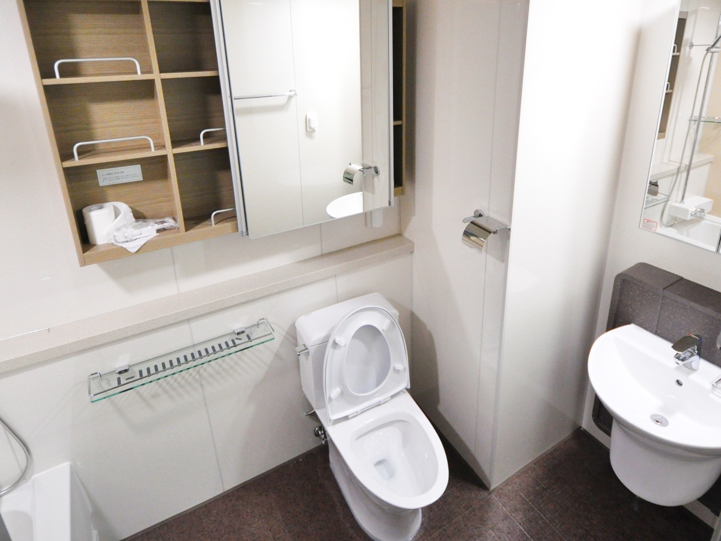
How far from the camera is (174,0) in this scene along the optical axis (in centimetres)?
140

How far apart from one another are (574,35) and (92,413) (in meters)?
1.93

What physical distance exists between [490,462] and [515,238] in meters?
0.96

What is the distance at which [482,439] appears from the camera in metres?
2.05

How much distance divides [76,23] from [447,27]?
108cm

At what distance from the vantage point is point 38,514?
1.56 m

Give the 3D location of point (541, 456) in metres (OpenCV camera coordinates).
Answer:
(0.79, 0.81, 2.23)

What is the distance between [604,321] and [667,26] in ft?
3.55

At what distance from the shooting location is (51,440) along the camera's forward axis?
1.67 m

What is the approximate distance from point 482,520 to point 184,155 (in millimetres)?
1725

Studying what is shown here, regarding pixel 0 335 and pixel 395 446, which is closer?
pixel 0 335

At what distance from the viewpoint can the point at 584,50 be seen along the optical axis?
1549 mm

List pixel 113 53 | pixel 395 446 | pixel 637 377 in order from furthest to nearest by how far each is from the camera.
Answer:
pixel 395 446, pixel 637 377, pixel 113 53

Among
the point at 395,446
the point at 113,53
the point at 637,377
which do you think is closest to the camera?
the point at 113,53

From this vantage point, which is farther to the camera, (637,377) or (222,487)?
(222,487)

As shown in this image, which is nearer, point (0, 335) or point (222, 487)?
point (0, 335)

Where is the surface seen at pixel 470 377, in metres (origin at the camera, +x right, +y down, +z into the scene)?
(0.44, 0.42, 2.02)

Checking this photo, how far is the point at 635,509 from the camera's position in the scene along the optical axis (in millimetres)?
1966

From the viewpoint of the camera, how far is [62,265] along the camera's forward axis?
1569mm

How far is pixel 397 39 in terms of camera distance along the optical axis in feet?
5.85

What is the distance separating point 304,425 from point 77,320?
1.01 meters

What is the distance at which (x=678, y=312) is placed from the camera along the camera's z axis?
1.66m

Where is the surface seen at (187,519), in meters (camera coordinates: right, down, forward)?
(-0.69, 0.99, 2.02)
